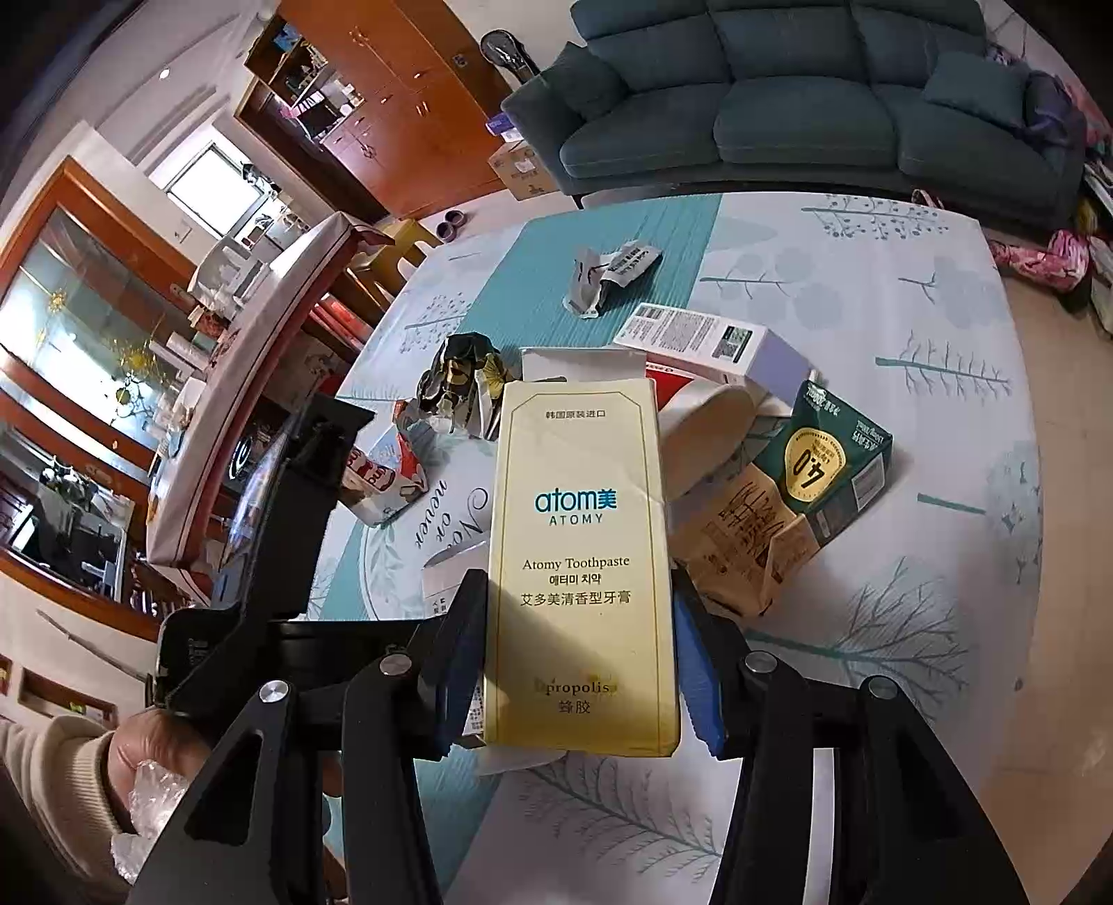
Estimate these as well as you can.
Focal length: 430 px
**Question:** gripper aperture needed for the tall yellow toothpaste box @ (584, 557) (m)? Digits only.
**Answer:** 0.048

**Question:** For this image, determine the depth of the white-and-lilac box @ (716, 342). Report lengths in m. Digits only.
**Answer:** 0.197

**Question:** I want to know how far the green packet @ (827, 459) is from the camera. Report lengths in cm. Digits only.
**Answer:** 14.9

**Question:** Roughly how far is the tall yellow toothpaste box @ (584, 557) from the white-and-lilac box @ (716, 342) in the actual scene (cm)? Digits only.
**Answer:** 14.1

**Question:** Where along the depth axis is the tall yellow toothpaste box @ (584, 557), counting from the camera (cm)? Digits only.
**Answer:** 11.0

